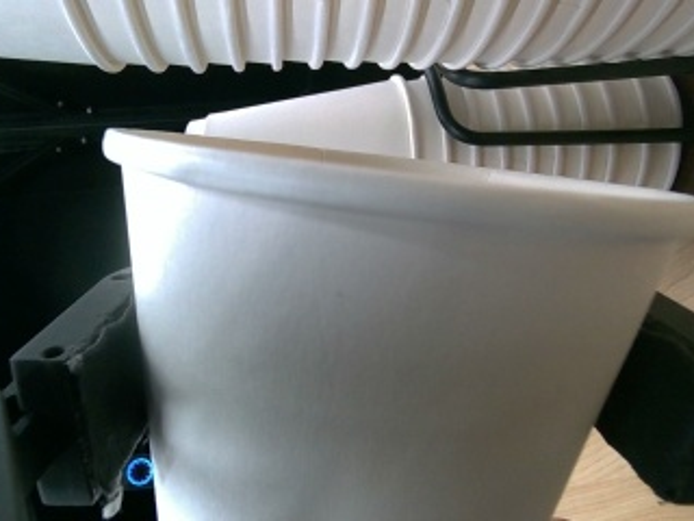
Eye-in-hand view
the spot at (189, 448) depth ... 6.6 centimetres
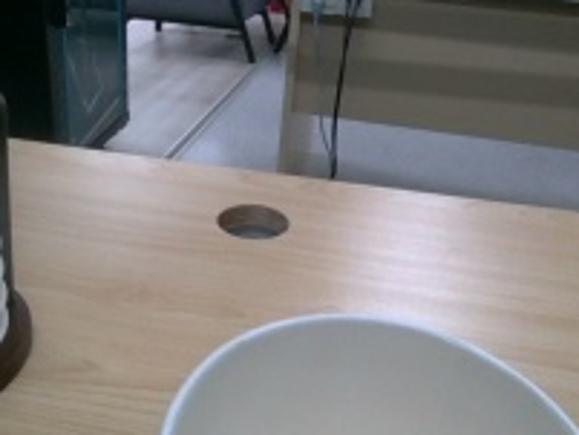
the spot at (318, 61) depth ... 158.4 centimetres
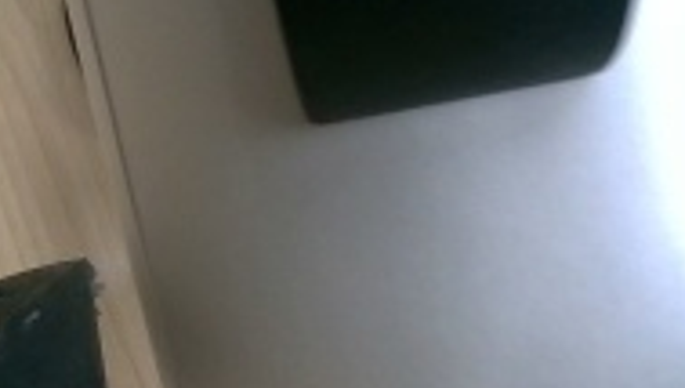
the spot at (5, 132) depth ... 22.0 centimetres
